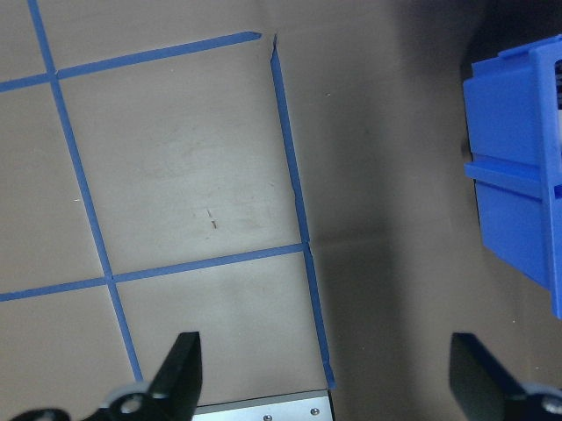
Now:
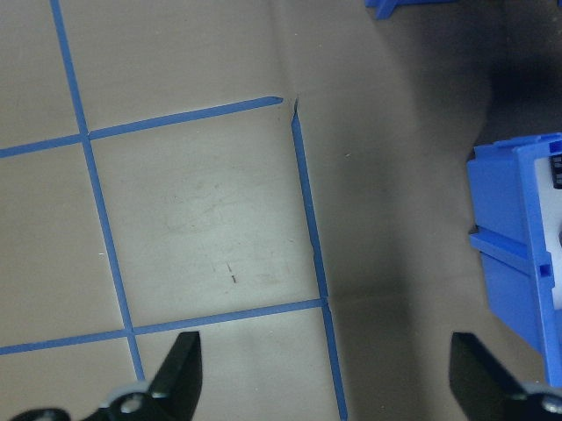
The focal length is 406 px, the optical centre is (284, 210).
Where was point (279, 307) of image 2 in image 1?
[261, 252]
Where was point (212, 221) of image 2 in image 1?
[190, 165]
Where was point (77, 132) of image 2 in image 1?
[44, 70]
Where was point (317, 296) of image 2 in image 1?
[298, 241]
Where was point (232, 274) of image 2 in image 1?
[212, 220]
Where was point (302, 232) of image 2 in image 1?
[283, 176]
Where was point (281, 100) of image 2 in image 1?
[259, 35]
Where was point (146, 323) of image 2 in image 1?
[125, 270]
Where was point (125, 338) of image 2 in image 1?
[105, 286]
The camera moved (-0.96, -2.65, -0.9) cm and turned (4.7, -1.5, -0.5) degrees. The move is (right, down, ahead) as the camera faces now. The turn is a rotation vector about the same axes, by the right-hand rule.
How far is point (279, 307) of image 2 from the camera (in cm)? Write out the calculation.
Match in image 1: (261, 252)
Lens distortion: small
Without the rotation = (261, 252) rotated by (-4.7, 1.5, 0.5) degrees = (271, 286)
Parallax in y = 286 - 307 = -21 px
Pixels from centre = 286 - 210 = 76 px
Depth = (focal length × move down - pixels from centre × move ahead) / parallax = (406 × (-2.65) - 76 × (-0.9)) / (-21) = (-1075.9 - (-68.4)) / (-21) = -1007.5 / (-21) = 48.0 cm
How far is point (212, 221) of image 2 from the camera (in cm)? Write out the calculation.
Match in image 1: (190, 165)
Lens distortion: small
Without the rotation = (190, 165) rotated by (-4.7, 1.5, 0.5) degrees = (202, 198)
Parallax in y = 198 - 221 = -23 px
Pixels from centre = 198 - 210 = -12 px
Depth = (focal length × move down - pixels from centre × move ahead) / parallax = (406 × (-2.65) - (-12) × (-0.9)) / (-23) = (-1075.9 - 10.8) / (-23) = -1086.7 / (-23) = 47.2 cm
